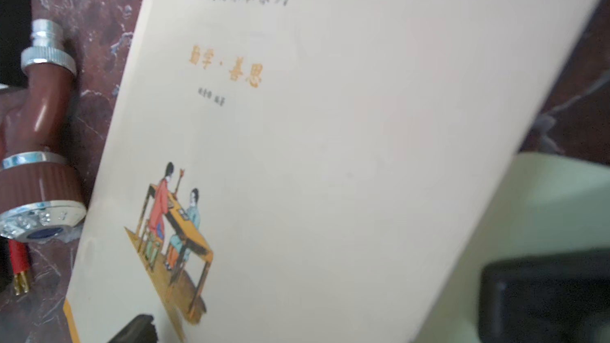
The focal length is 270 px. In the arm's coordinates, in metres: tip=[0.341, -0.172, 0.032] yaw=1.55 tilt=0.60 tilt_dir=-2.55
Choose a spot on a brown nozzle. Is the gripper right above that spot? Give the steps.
Brown nozzle: pixel (19, 169)
Spot straight below the gripper: (293, 299)
Gap right in the image ≈ -0.134 m
Gap up in the image ≈ 0.051 m
Image right, in the arm's axes = (cos(yaw), sin(yaw)) = (cos(1.55), sin(1.55)) = (0.021, 1.000)
Image up, in the arm's axes = (-sin(yaw), cos(yaw)) = (-1.000, 0.021)
Move = gap right × image right + gap up × image up = -0.134 × (0.021, 1.000) + 0.051 × (-1.000, 0.021) = (-0.054, -0.133) m
New position = tip + move = (0.341, -0.172) + (-0.054, -0.133) = (0.287, -0.305) m
Distance to move = √((-0.054)² + (-0.133)²) = 0.144 m
Lined up (within 0.02 m)? 0.144 ≥ 0.02, so no
